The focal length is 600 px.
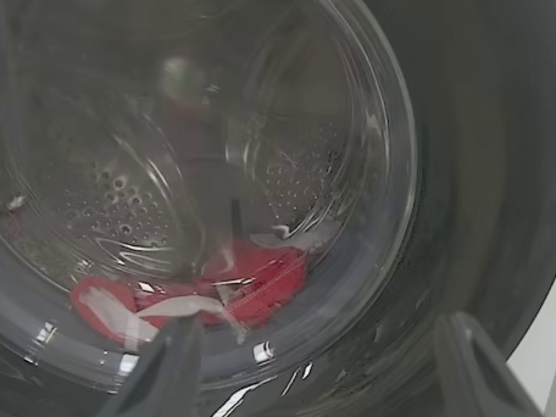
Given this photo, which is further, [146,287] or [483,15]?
[146,287]

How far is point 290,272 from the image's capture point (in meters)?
0.468

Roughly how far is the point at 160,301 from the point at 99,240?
65 mm

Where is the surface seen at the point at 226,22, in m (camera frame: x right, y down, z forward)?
(-0.032, -0.114, 0.386)

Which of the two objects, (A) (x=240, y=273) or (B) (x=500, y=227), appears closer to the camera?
(B) (x=500, y=227)

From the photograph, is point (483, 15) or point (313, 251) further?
point (313, 251)

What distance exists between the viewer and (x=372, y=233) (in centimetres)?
41.6

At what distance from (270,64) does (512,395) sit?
34.7 cm

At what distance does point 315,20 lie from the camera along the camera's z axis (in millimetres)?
371

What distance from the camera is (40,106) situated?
0.410 meters

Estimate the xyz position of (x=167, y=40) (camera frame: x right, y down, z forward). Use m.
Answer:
(-0.069, -0.104, 0.394)

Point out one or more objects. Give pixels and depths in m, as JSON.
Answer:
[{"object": "door", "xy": [512, 114], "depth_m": 0.332}, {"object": "clothes", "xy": [222, 284], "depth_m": 0.481}]

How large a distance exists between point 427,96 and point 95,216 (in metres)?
0.259

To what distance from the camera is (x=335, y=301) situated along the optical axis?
16.89 inches

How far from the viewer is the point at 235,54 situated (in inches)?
15.77

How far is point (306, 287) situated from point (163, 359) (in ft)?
1.230

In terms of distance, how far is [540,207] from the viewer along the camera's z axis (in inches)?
13.62

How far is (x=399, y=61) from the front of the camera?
1.108ft
